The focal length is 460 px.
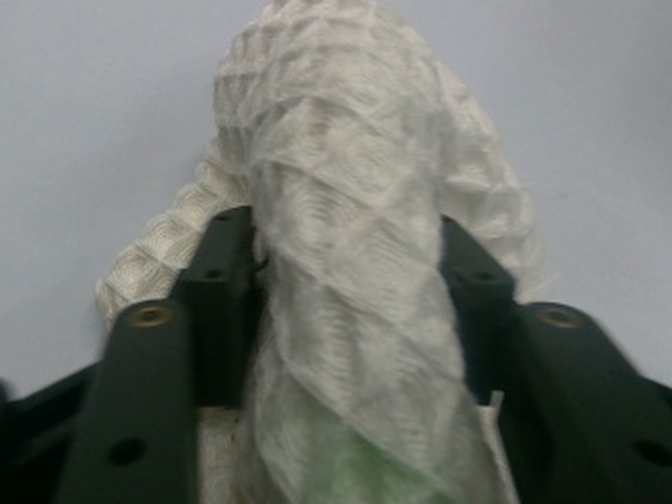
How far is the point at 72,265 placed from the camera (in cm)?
12.4

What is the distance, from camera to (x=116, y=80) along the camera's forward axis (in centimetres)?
15.0

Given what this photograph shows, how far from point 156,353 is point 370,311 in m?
0.032

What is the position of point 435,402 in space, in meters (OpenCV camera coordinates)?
(0.015, 0.022, 0.068)

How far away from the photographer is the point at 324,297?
0.071 meters

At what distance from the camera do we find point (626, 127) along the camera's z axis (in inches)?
6.91

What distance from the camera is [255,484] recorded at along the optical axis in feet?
0.245

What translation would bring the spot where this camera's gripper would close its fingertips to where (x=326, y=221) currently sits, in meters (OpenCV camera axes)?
(-0.003, -0.007, -0.035)

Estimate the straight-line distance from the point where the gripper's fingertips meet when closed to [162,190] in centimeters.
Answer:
6.4

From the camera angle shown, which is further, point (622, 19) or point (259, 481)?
point (622, 19)

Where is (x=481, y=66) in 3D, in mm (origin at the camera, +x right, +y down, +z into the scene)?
(55, -70, 177)

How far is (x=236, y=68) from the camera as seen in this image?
0.356 feet

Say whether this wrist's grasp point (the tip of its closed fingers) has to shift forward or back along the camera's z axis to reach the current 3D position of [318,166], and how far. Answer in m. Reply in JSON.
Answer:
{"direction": "back", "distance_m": 0.032}

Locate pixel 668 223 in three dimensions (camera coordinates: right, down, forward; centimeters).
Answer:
(11.1, -0.9, 16.1)

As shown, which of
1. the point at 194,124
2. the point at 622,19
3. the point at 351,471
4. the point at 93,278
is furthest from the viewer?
the point at 622,19

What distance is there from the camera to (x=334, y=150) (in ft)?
0.268

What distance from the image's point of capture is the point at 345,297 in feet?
0.232

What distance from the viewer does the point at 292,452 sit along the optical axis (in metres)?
0.068

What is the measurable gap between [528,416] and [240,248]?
5.7cm

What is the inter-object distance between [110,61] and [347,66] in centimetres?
10.7

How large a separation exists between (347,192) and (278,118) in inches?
0.94

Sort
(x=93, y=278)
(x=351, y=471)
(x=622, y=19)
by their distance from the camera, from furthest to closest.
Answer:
(x=622, y=19) > (x=93, y=278) > (x=351, y=471)

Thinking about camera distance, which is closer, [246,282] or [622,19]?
[246,282]

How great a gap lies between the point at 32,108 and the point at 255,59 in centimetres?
9.0

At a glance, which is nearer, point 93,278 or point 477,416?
point 477,416

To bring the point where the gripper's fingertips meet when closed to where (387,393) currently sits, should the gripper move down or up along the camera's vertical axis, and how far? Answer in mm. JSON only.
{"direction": "down", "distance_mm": 18}
